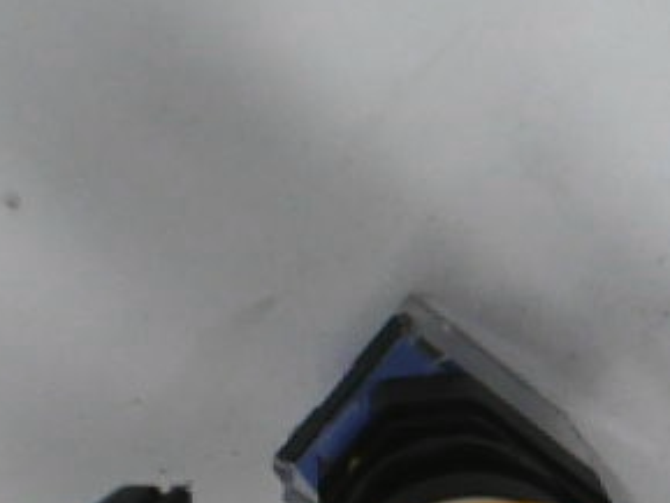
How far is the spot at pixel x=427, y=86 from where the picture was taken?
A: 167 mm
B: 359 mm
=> A
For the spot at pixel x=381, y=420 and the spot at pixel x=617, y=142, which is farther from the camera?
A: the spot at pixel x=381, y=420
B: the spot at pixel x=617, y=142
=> B
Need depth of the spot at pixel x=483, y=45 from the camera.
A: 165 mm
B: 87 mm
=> A
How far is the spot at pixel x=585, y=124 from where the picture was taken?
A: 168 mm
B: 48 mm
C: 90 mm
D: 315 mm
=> A
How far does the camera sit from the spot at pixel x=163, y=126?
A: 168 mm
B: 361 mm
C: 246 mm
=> A
